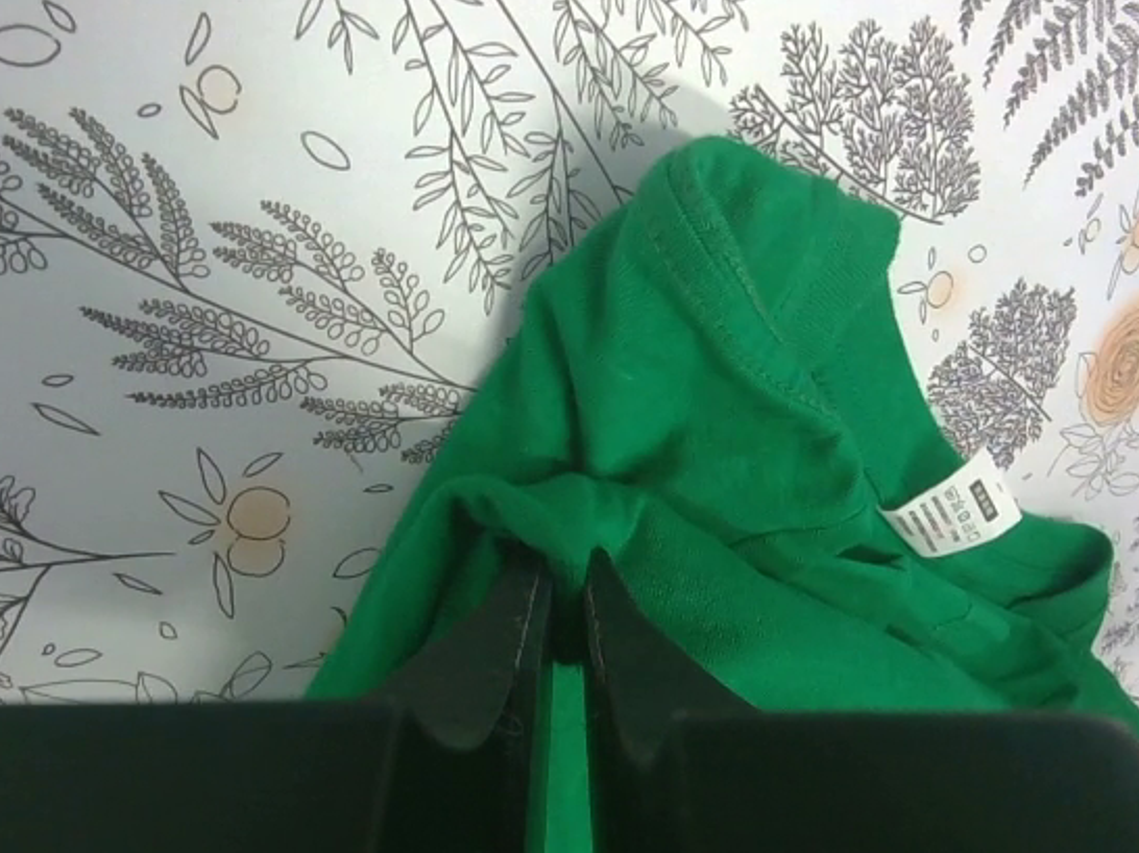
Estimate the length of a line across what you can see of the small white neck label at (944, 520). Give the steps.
Physical size ≈ 2.9 cm
Endpoints: (909, 542), (1004, 485)
Size in the image = √((1004 − 909)² + (542 − 485)²) = 111 px
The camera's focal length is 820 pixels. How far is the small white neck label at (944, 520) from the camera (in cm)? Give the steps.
Depth = focal length × physical size ÷ size in the image = 820 × 2.9 ÷ 111 = 21.4 cm
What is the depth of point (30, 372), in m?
0.12
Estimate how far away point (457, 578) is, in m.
0.14
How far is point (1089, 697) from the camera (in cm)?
27.1
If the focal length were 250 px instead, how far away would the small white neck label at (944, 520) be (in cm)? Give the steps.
Depth = focal length × physical size ÷ size in the image = 250 × 2.9 ÷ 111 = 6.5 cm
